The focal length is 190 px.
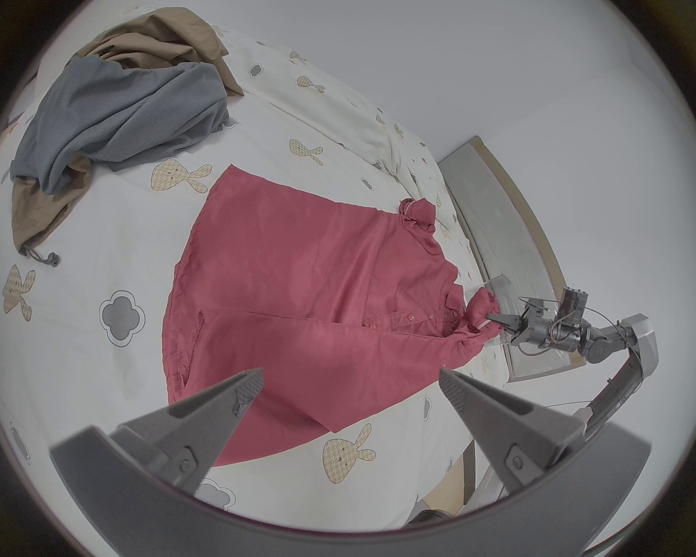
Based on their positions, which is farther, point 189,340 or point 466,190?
point 466,190

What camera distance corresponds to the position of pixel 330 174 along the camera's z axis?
36.4 centimetres

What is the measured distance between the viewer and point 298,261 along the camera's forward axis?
23.4 cm

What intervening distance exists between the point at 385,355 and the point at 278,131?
0.466 m

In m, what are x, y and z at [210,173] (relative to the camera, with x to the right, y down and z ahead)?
(-0.187, -0.143, 0.198)

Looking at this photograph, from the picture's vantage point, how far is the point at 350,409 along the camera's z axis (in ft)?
0.584

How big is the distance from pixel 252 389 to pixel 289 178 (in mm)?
310

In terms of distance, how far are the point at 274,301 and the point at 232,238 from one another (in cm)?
8.6

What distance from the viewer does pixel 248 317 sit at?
17.4cm

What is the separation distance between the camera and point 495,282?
20.57 inches

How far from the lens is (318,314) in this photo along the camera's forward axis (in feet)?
0.736

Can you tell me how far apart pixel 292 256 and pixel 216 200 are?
0.387ft

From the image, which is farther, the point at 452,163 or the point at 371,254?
the point at 452,163

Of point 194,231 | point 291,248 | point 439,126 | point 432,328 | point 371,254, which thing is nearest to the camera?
point 194,231

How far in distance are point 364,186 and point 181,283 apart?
42.2 cm

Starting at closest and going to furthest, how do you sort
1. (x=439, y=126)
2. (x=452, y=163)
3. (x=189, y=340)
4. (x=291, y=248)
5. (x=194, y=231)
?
(x=189, y=340) → (x=194, y=231) → (x=291, y=248) → (x=439, y=126) → (x=452, y=163)

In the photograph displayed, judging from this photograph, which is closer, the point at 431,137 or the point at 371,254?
the point at 371,254

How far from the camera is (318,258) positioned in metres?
0.254

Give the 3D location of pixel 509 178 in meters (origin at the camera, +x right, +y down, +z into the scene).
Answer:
(0.998, -0.621, 0.840)

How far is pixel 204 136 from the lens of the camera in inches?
7.46

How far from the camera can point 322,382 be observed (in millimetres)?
174

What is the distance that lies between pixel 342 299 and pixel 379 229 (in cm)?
15.9

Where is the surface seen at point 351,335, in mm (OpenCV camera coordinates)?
(3, 66, 211)
